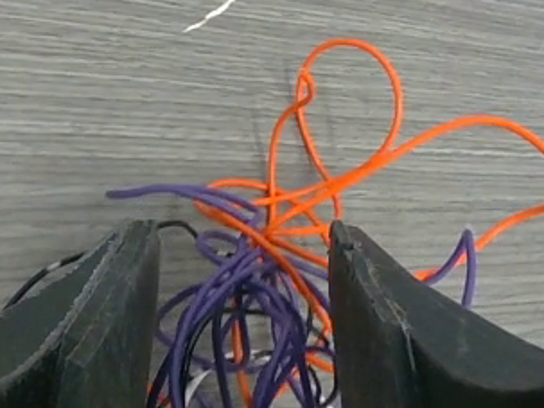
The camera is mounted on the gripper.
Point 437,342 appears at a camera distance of 86 mm.
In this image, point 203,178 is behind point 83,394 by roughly 121 mm.
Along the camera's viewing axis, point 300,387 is 191 mm out.
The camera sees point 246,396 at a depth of 186 mm.
